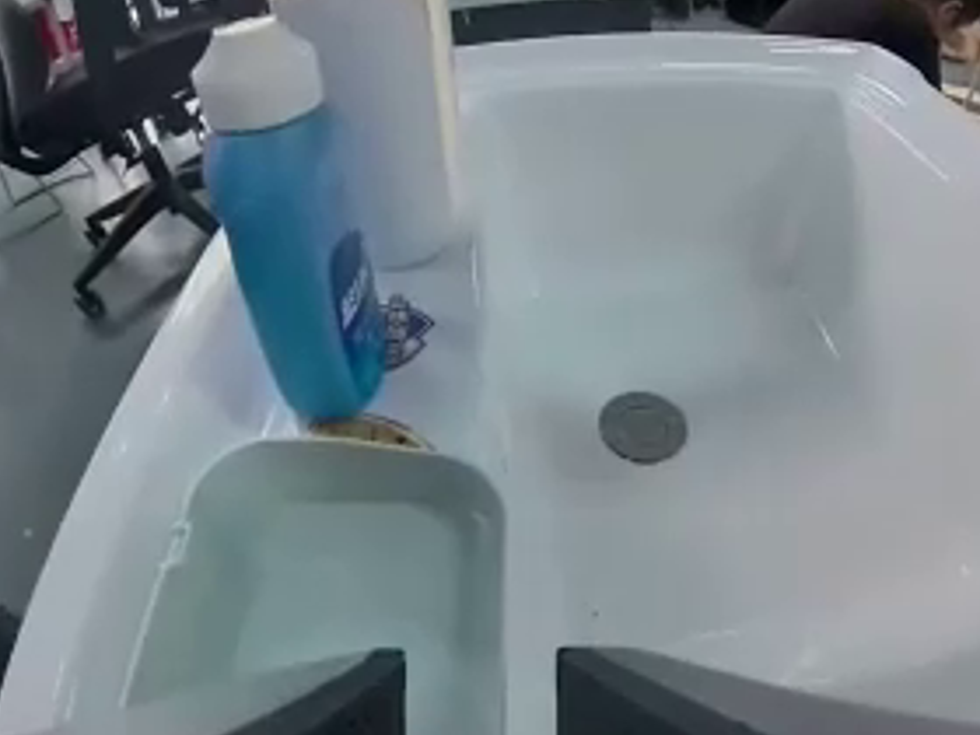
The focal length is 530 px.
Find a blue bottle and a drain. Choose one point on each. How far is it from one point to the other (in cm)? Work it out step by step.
Blue bottle: pixel (295, 267), depth: about 12.4 cm
Drain: pixel (638, 428), depth: about 33.3 cm
Difference in the image plane: about 16.2 cm
Depth difference = 33.3 - 12.4 = 20.9 cm
Distance = sqrt(difference in the image plane^2 + depth difference^2) = sqrt(16.2^2 + 20.9^2) = 26.4 cm
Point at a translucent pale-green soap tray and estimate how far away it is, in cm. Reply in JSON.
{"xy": [327, 568], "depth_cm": 12.7}
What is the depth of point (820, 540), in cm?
27.1
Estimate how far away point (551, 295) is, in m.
0.407
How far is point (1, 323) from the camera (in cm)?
121.0
